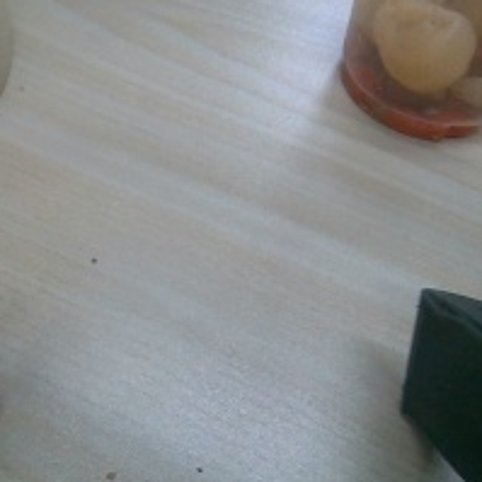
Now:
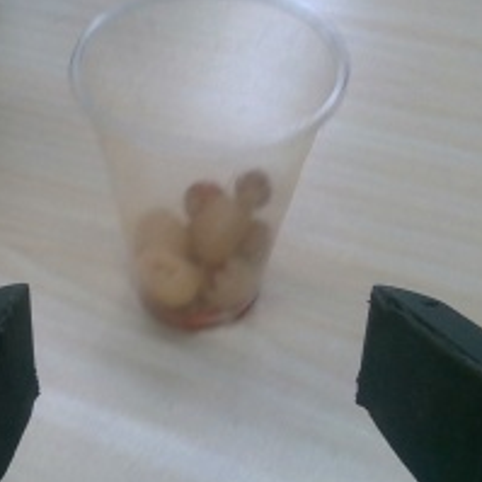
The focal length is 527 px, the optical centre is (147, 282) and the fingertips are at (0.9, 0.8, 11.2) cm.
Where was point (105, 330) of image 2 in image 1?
[302, 128]
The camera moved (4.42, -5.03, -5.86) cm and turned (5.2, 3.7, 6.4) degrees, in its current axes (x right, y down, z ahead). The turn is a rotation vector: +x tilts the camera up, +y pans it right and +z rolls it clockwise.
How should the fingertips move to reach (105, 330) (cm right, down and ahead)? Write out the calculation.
In image 1: (302, 128)
Lens distortion: small
Corrected for the turn = (302, 128) rotated by (-5.2, -3.7, -6.4) degrees = (248, 167)
Disparity in y = 167 - 330 = -163 px
Pixels from centre = 167 - 282 = -115 px
Depth = (focal length × move down - pixels from centre × move ahead) / disparity = (527 × (-5.03) - (-115) × (-5.86)) / (-163) = (-2650.81 - 673.9) / (-163) = -3324.71 / (-163) = 20.4 cm
Right of the camera = (x - centre x) × depth / focal length = (105 - 147) × 20.4 / 527 = -1.6 cm
Down from the camera = (y - centre y) × depth / focal length = (330 - 282) × 20.4 / 527 = 1.9 cm
From the fingertips = (right, down, depth) - fingertips = (-1.6, 1.9, 20.4) - (0.9, 0.8, 11.2) = (-2.5, 1.1, 9.2) cm
Between the fingers? no
